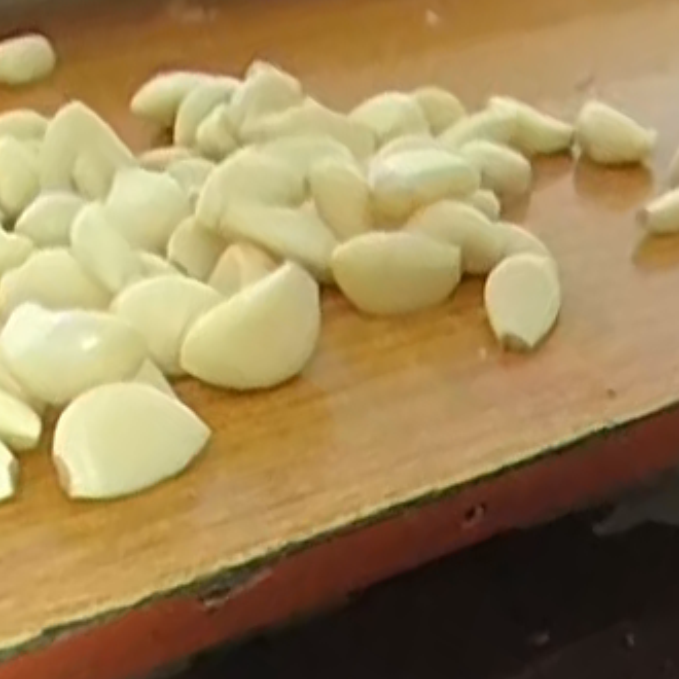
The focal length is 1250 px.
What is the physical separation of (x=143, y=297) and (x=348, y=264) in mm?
43

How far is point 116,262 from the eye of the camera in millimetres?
269

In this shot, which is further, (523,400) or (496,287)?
(496,287)

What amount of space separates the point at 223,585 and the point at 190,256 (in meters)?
0.104

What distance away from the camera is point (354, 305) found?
0.272 metres

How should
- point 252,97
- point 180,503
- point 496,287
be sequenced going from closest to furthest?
point 180,503 < point 496,287 < point 252,97

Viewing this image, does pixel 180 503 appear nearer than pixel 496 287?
Yes

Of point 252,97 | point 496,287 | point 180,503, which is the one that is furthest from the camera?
point 252,97

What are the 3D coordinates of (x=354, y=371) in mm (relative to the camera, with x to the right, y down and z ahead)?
(3, 7, 258)

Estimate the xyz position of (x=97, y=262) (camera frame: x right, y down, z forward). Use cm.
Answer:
(-5.0, -1.6, 26.7)

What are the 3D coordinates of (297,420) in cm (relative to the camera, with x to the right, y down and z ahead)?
(-0.8, 1.5, 23.7)

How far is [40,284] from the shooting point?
266mm

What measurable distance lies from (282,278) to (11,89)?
0.226 m

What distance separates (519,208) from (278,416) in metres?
0.116

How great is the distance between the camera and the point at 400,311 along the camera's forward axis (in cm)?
27.3

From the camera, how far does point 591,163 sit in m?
0.344

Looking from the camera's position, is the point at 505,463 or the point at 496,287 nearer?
the point at 505,463

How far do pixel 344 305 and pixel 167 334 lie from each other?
4.1cm

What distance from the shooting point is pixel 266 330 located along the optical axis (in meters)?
0.242

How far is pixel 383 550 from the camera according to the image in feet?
0.708

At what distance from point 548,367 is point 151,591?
0.093 meters

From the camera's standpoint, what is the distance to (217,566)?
201 mm

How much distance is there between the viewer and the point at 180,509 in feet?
0.715
